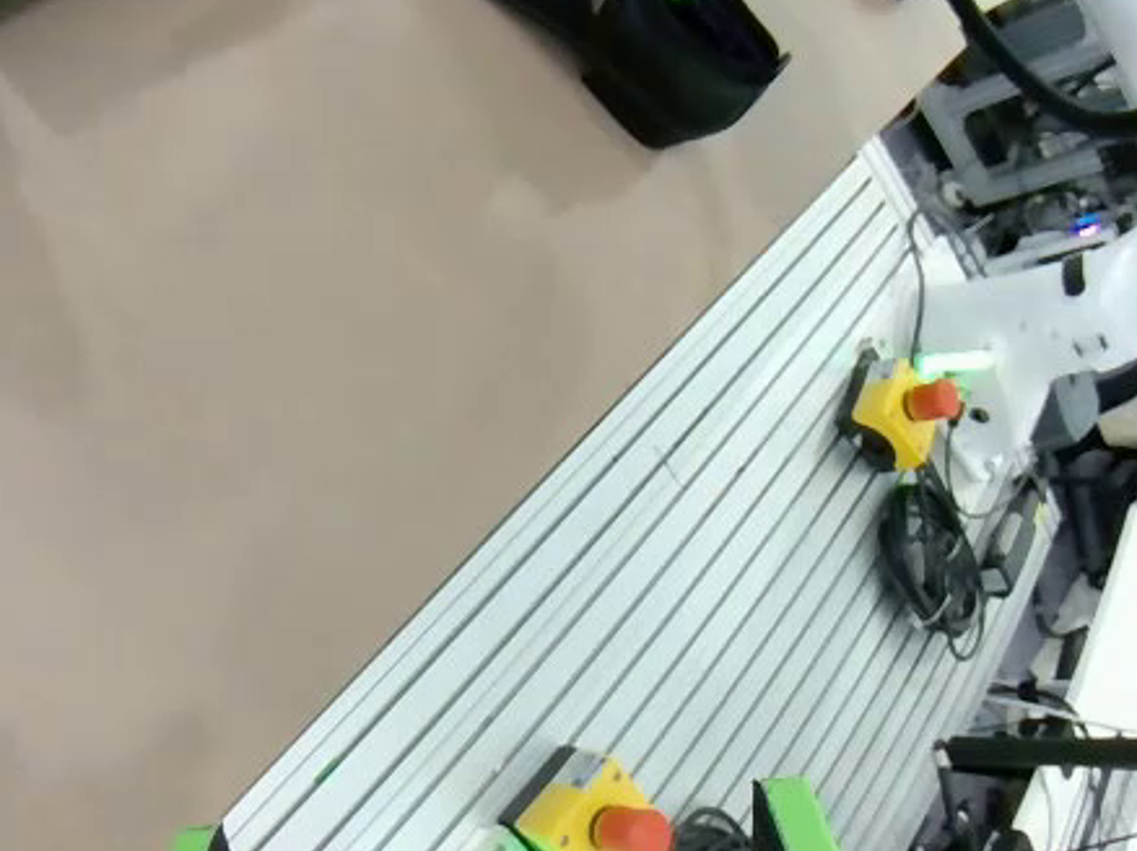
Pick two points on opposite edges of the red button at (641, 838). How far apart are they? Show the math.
Actual size ≈ 4.9 cm
Endpoints: (593, 838), (671, 838)
Apparent size = 671 − 593 = 78 px
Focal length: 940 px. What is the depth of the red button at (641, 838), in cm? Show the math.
Distance from the camera = focal length × actual size / apparent size = 940 × 4.9 / 78 = 59.1 cm
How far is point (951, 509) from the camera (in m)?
0.88
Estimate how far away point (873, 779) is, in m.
0.84
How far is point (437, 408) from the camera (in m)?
0.45
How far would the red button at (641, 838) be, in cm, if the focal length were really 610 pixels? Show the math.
Distance from the camera = focal length × actual size / apparent size = 610 × 4.9 / 78 = 38.3 cm
